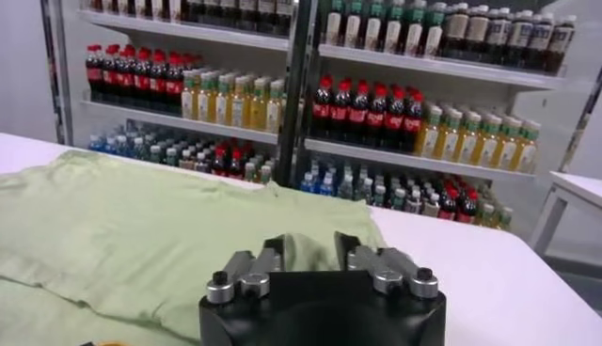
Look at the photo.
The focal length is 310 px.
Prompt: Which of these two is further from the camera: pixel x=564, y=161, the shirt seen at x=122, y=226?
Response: pixel x=564, y=161

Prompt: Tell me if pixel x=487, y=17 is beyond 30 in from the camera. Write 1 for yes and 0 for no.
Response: 1

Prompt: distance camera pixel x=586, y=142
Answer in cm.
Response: 166.6

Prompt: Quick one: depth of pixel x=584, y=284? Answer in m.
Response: 1.840

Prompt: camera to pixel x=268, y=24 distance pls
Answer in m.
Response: 1.198

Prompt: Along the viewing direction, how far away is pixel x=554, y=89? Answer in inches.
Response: 44.2

